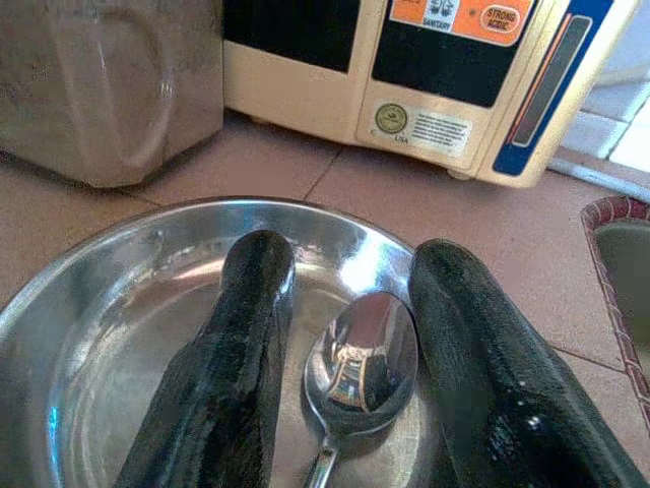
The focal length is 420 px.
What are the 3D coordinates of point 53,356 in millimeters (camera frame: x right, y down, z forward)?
(-92, 37, 136)

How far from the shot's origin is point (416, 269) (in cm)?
9.7

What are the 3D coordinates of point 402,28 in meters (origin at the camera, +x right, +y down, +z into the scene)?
(0.041, -0.119, 0.223)

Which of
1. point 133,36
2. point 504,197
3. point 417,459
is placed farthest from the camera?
point 504,197

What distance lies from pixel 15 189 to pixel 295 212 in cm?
15.0

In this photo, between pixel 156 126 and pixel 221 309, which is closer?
pixel 221 309

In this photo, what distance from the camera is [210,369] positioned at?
5.9 cm

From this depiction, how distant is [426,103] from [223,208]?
0.458 ft

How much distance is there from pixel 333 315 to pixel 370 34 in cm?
15.9

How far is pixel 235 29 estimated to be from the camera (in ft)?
0.819

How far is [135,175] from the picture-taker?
0.684ft

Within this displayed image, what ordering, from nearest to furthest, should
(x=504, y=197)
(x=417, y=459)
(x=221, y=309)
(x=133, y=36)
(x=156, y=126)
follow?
1. (x=221, y=309)
2. (x=417, y=459)
3. (x=133, y=36)
4. (x=156, y=126)
5. (x=504, y=197)

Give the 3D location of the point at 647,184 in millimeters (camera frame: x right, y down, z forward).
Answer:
(289, -55, 365)

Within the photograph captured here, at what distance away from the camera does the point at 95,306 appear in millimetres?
154

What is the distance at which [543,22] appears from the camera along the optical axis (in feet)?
0.681

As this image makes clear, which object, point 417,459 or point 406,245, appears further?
point 406,245

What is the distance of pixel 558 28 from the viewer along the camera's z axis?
0.682ft

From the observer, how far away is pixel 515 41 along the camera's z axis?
0.215 meters

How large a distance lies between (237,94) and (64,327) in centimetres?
18.9

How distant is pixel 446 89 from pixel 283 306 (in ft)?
0.661

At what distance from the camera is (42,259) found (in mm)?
182

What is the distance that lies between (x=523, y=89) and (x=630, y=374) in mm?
158

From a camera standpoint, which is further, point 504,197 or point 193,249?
point 504,197
